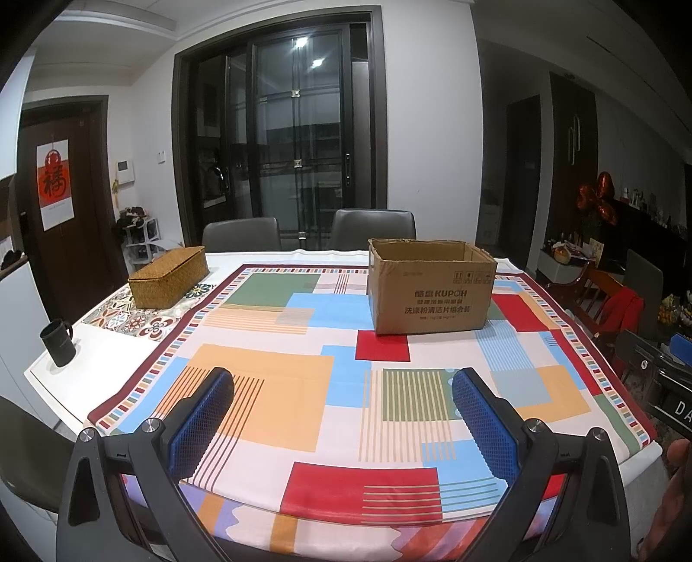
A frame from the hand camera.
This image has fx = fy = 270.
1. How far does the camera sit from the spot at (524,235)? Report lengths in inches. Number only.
102.0
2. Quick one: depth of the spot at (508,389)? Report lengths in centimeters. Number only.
35.5
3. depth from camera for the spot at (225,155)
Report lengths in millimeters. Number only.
1644
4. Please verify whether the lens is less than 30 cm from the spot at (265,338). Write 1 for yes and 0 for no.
0
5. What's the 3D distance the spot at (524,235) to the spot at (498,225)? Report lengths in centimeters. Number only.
73.7
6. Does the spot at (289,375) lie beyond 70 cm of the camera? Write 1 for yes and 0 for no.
0
